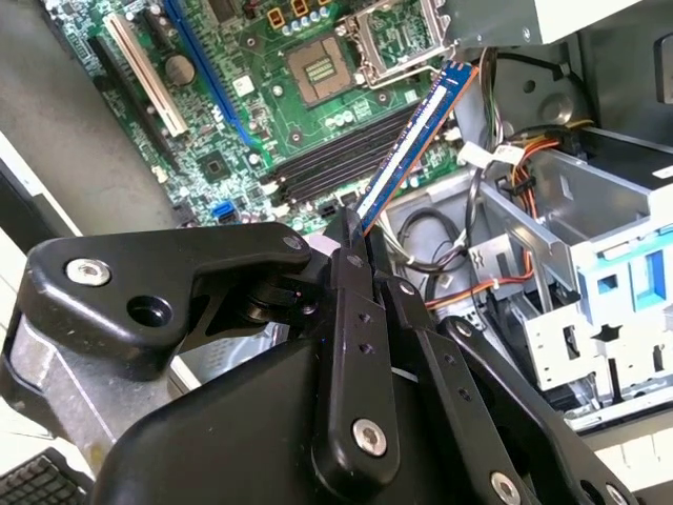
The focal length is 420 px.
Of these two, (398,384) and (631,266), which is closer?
(398,384)

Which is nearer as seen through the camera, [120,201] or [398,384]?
[398,384]

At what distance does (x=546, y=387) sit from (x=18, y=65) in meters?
0.382

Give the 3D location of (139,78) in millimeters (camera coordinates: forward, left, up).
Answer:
(298, 142, 125)

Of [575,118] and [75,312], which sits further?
[575,118]

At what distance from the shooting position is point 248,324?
0.357ft

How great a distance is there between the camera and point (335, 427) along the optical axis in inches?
2.55

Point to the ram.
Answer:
(415, 138)

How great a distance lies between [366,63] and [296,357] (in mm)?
279

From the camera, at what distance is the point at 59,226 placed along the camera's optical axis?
0.199 metres

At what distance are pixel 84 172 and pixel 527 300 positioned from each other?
0.350 metres

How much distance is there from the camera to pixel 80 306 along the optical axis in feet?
0.207

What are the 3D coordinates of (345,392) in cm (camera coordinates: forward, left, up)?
(7.2, -0.2, -2.4)

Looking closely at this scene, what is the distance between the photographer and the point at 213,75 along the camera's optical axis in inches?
12.03

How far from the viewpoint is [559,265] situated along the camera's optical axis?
252 mm

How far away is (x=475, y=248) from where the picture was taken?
1.110 feet

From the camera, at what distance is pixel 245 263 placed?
9.5cm

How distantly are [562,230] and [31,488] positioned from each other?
79.8 centimetres
